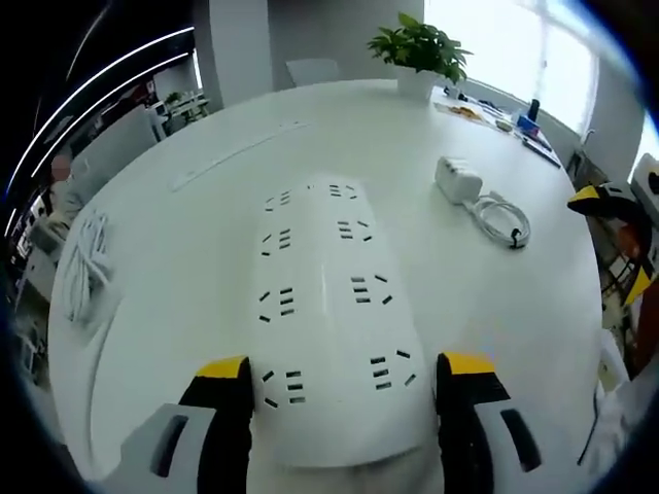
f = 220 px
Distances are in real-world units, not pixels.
So how far is the spot at column 387, row 231 from the spot at column 282, row 338? Roughly is fine.
12 centimeters
The spot at column 448, row 189 or the spot at column 282, row 338, which one's closer?
the spot at column 282, row 338
Could you check if the spot at column 387, row 231 is closer to the camera than 36 centimeters? Reply YES or NO.
YES
